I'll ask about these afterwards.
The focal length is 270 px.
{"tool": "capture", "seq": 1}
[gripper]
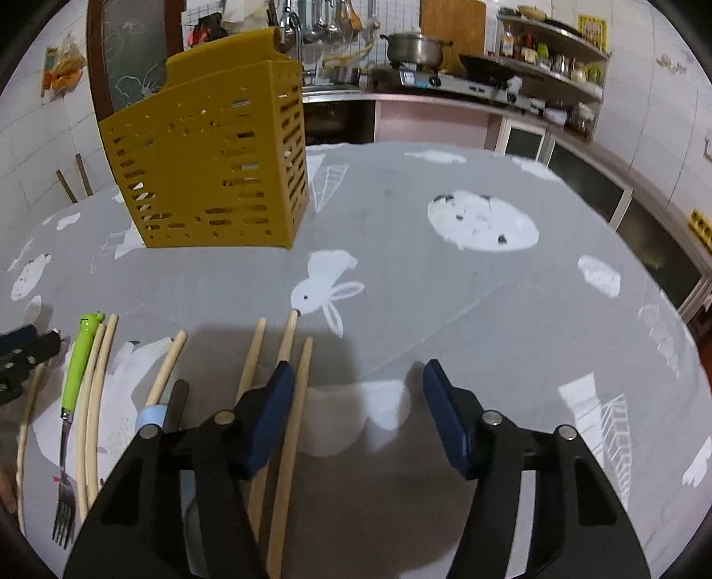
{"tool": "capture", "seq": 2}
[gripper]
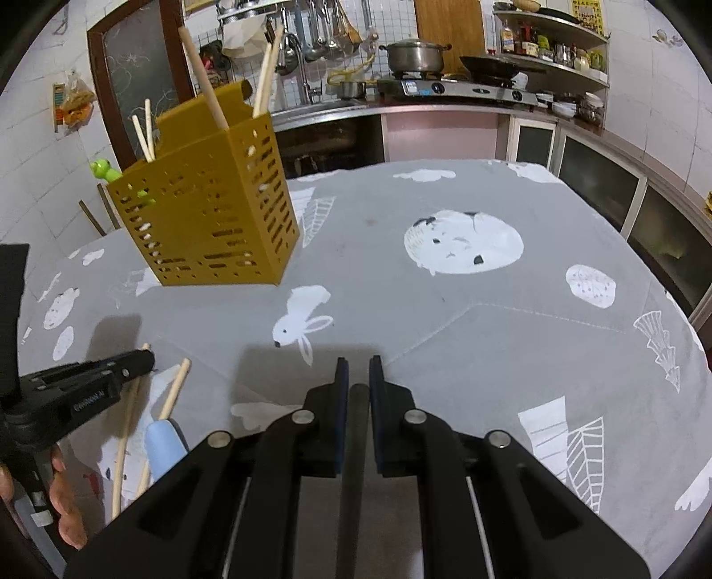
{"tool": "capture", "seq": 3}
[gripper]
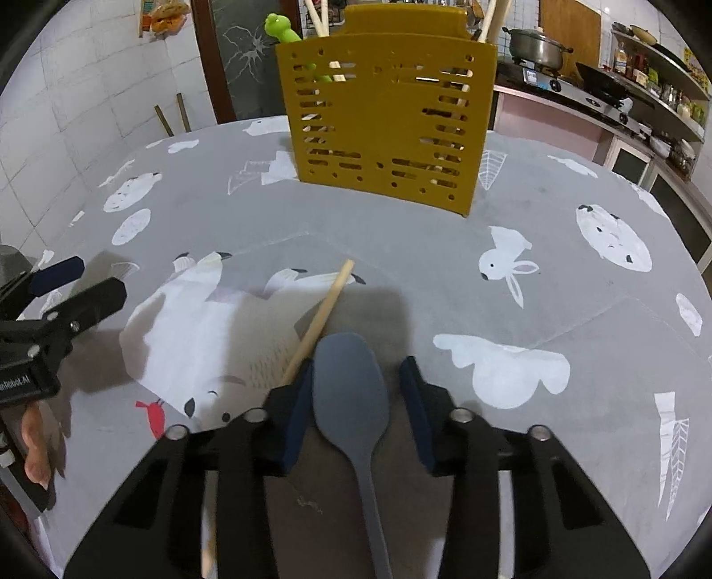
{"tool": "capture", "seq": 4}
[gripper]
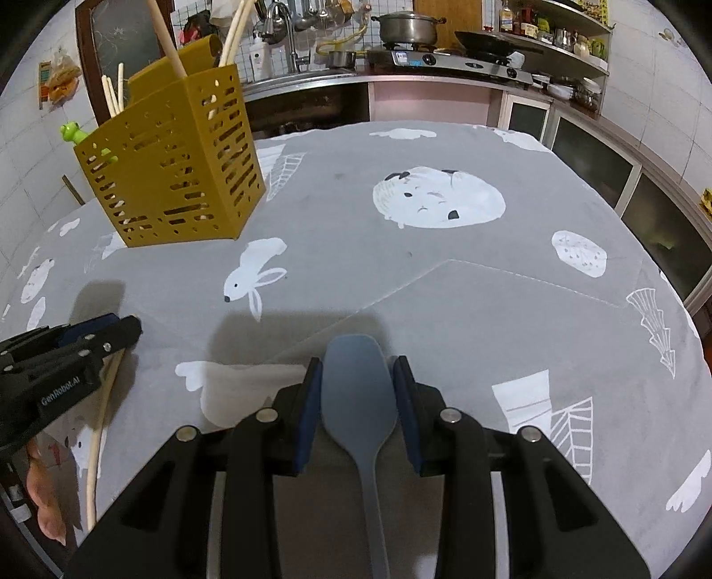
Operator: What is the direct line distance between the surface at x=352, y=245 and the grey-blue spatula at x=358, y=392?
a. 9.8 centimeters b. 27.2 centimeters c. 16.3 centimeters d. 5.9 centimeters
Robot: a
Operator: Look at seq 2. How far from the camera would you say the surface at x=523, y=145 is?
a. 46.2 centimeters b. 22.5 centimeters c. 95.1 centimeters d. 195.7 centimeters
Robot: c
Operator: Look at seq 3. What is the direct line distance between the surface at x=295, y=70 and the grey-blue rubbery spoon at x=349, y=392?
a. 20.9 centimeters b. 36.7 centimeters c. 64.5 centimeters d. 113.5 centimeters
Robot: a
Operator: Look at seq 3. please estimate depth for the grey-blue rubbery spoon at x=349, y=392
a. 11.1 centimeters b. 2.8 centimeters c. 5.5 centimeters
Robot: a
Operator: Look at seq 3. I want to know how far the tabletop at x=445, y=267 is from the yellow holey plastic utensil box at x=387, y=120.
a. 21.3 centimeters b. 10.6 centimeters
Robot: b
